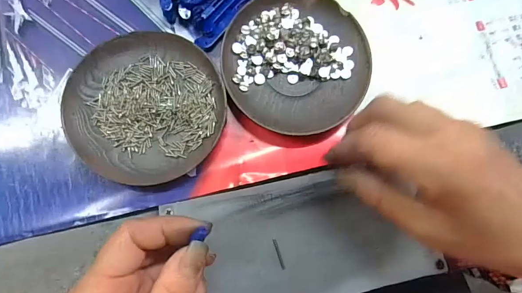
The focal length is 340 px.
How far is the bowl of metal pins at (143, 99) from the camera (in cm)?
26.3
